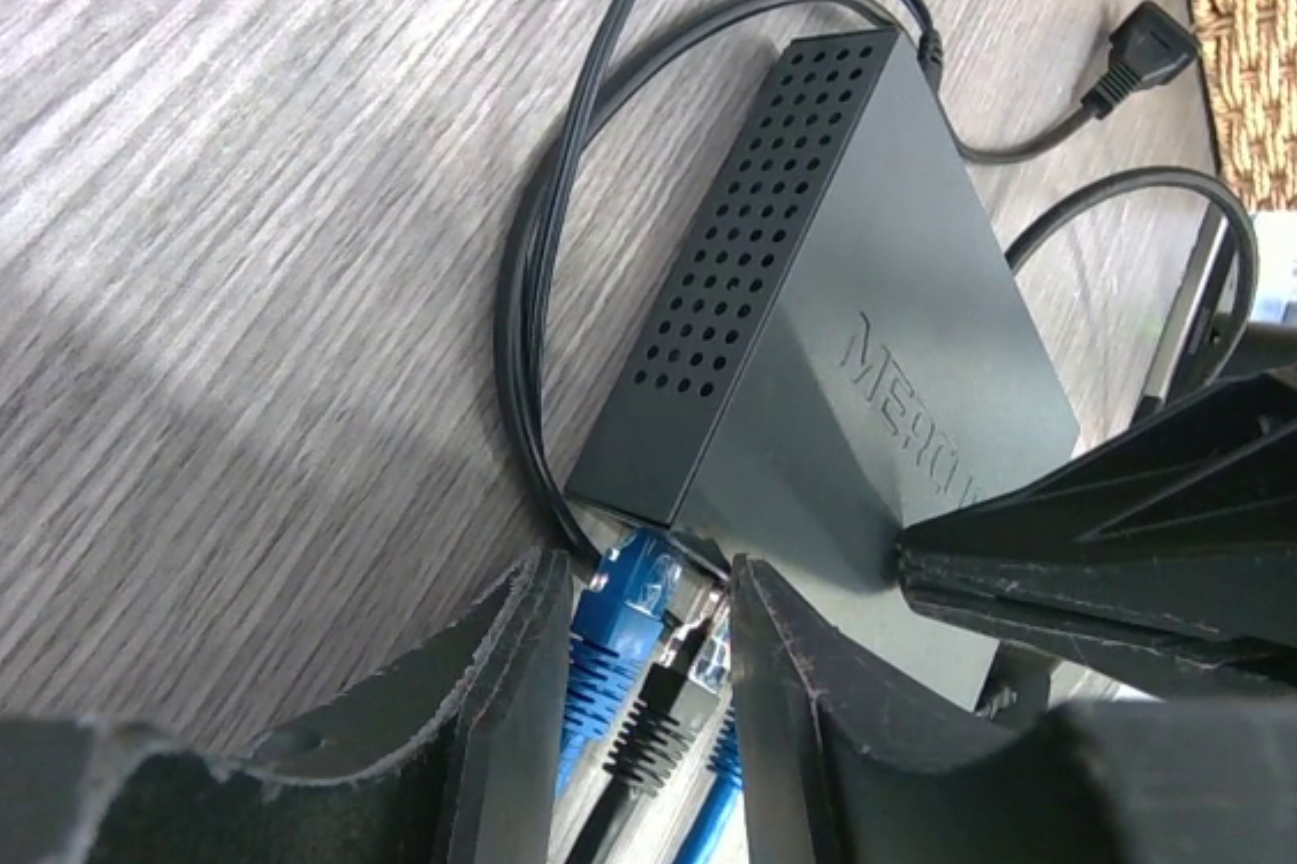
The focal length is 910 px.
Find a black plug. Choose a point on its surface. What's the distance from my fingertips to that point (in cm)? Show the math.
Where the fingertips would meet: at (643, 570), depth ≈ 14.9 cm
Black plug: at (1155, 49), depth ≈ 31.0 cm
Forward = object depth - fingertip depth = 31.0 - 14.9 = 16.1 cm
Right of the fingertips ≈ 17.4 cm
Down from the fingertips ≈ -16.0 cm
Distance = √(forward² + right² + down²) = √(16.1² + 17.4² + (-16.0)²) = 28.6 cm
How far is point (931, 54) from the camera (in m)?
0.20
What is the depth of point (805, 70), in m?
0.17
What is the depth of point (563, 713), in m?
0.14
